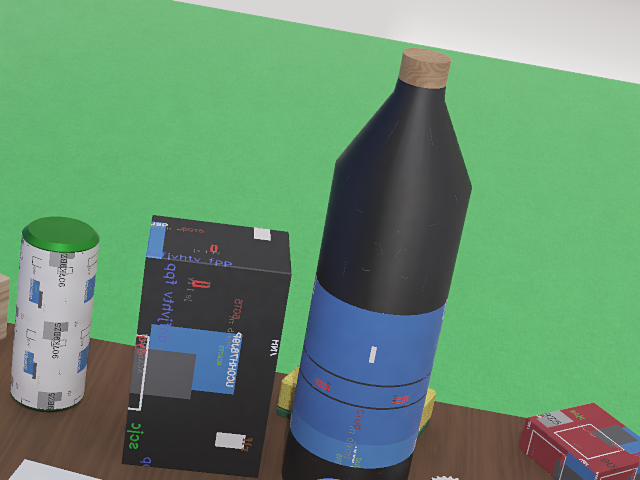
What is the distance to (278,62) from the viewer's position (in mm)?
4692

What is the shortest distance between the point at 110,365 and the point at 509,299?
224.2 centimetres

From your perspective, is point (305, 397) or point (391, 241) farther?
point (305, 397)

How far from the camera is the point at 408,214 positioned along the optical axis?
80.0 centimetres

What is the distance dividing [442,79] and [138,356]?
269 mm

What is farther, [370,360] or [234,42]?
[234,42]

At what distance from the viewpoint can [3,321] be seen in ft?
3.361

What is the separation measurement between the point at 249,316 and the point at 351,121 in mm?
3387

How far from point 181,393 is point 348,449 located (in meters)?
0.118

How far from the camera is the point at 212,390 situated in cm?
88.3

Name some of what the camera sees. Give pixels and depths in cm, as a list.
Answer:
- can [53, 313]: 91.1 cm
- bottle [381, 285]: 82.0 cm

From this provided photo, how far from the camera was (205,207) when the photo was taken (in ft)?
11.134

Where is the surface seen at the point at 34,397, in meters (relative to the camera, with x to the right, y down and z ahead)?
(-0.203, 0.112, 0.938)

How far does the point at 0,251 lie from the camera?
297.7cm

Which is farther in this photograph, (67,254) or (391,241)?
(67,254)

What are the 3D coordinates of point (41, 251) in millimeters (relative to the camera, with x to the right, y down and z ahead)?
(-188, 8, 893)

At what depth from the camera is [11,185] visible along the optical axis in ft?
10.909

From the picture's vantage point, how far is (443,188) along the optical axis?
31.67 inches
